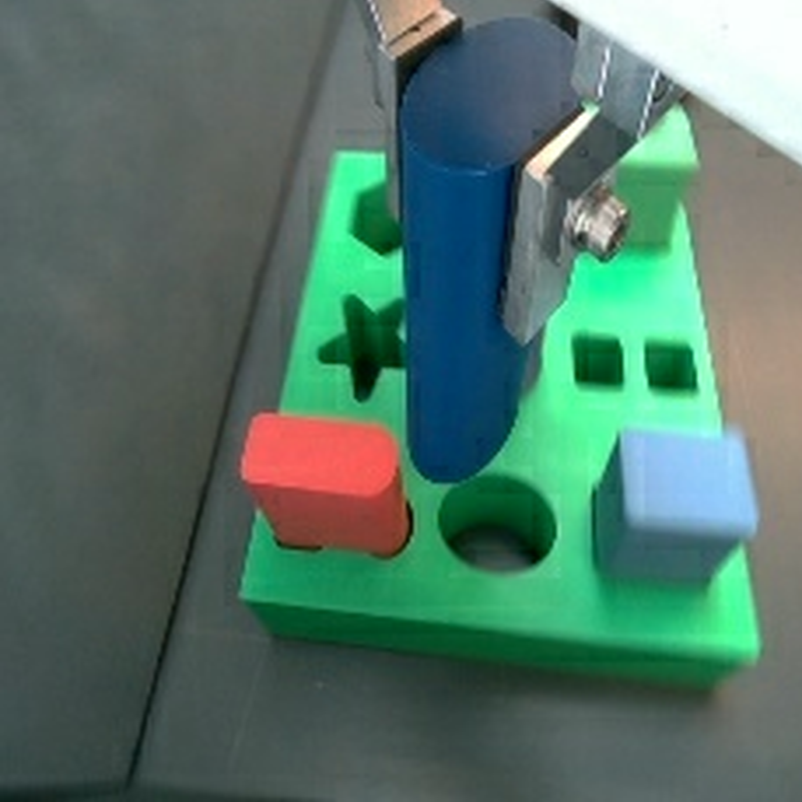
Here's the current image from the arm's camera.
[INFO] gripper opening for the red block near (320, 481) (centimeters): 6
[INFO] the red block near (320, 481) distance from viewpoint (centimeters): 22
